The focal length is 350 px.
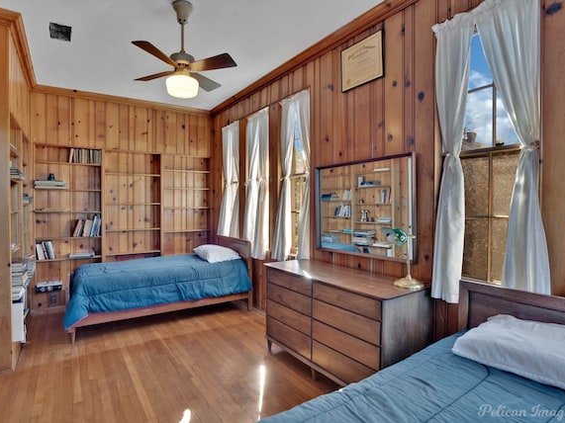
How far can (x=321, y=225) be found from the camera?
3.26 metres

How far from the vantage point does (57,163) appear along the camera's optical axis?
4.37m

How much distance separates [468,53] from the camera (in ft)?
7.07

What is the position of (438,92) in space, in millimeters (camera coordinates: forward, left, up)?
(2283, -1016, 776)

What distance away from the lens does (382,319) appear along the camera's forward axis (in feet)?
6.67

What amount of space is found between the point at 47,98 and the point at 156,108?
1.36 m

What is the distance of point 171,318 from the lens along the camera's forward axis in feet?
13.2

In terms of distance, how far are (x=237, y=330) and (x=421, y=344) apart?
1.99 metres

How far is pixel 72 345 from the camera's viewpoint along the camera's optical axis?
10.7 ft

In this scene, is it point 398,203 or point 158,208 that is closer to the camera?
point 398,203

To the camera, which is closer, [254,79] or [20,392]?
[20,392]

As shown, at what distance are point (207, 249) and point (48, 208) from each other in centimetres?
217

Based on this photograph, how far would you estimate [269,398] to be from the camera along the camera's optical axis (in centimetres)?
238

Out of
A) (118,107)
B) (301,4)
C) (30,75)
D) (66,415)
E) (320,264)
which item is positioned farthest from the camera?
(118,107)

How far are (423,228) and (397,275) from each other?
407mm

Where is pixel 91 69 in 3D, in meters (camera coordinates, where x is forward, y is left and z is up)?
(3.71, 2.09, 1.55)

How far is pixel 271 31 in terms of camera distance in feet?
9.72

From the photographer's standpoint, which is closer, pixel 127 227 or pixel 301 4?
pixel 301 4

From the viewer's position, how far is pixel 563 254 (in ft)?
5.91

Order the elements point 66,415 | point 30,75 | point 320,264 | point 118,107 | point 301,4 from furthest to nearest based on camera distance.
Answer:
point 118,107 > point 30,75 > point 320,264 > point 301,4 > point 66,415

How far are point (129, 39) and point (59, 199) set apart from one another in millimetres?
2564

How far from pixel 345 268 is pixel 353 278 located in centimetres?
38

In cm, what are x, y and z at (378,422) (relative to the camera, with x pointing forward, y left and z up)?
(119, -33, -72)
